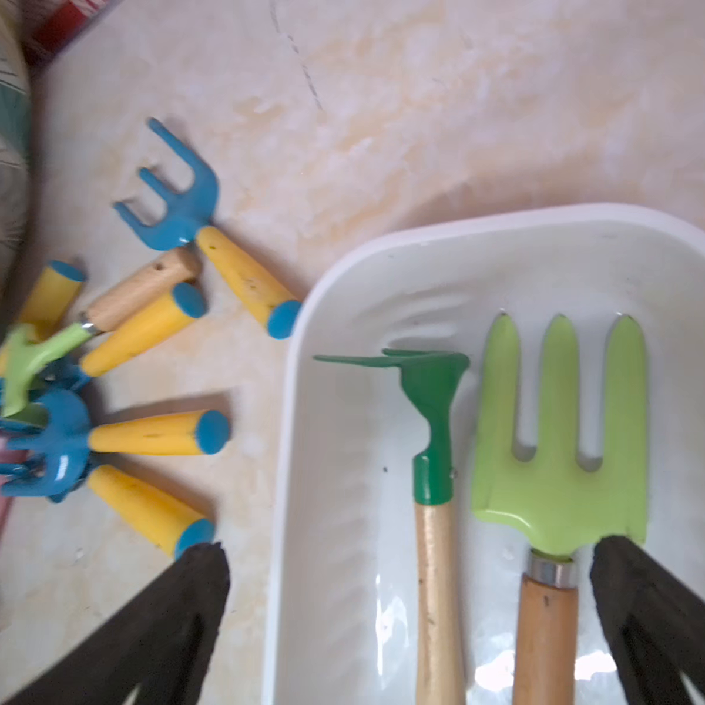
> I want to add a text label beside the lime fork seen at (564, 483) on its side facing the gripper. Should it go to the right or left of the lime fork seen at (564, 483)?
left
> Suppose the lime fork seen at (564, 483) got nudged directly away from the green rake seen at (433, 396). Would it move to the left or right in the image?
right
